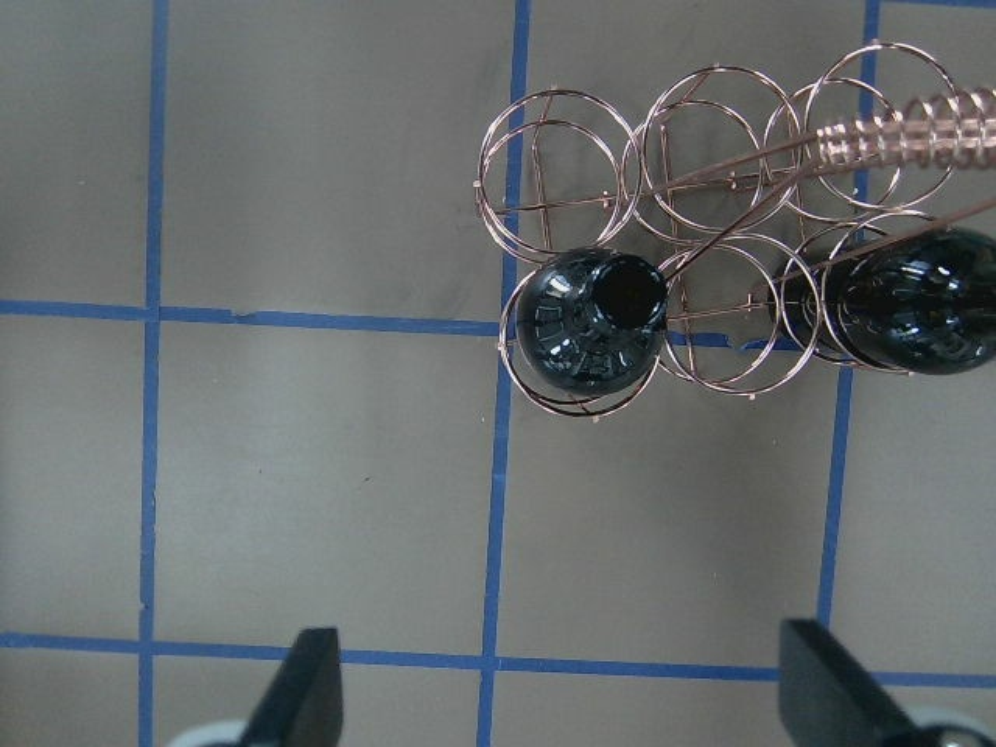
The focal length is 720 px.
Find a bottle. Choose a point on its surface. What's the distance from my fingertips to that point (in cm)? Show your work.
Where the fingertips would meet: pixel (556, 639), depth ≈ 16.0 cm
Bottle: pixel (568, 294), depth ≈ 30.1 cm
Ahead = object depth - fingertip depth = 30.1 - 16.0 = 14.1 cm
Right of the fingertips ≈ 1.5 cm
Down from the fingertips ≈ -9.1 cm
Distance = √(ahead² + right² + down²) = √(14.1² + 1.5² + (-9.1)²) = 16.8 cm
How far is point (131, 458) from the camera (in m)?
0.500
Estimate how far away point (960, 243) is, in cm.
33.1
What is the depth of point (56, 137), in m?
0.483
